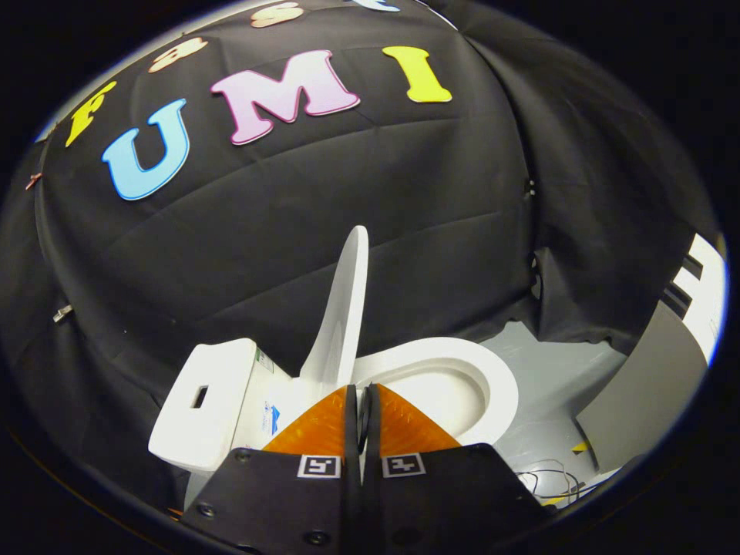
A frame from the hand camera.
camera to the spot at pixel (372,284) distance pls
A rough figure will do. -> Close to 78 centimetres.
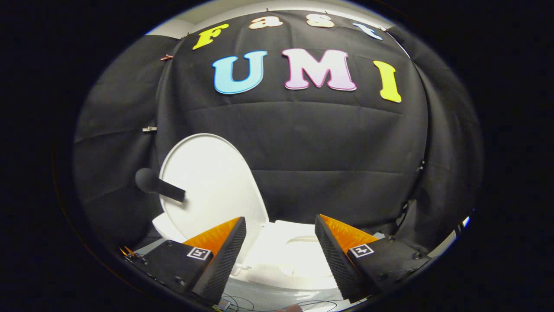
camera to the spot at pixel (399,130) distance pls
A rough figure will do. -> Close to 59 centimetres.
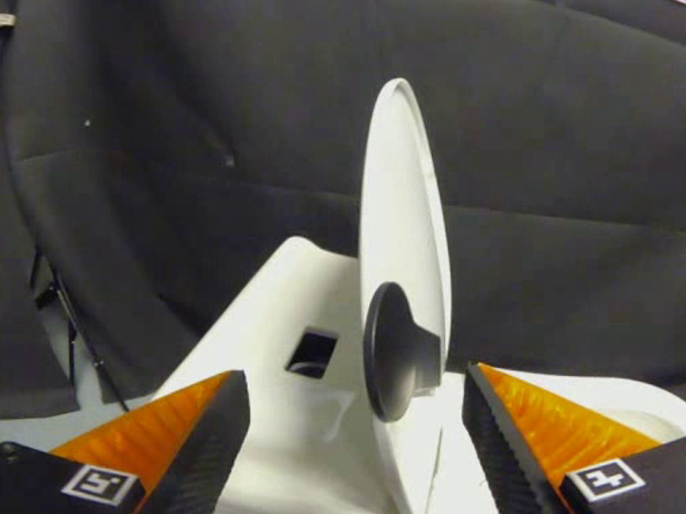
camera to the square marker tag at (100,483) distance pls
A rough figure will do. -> Close to 7 centimetres.
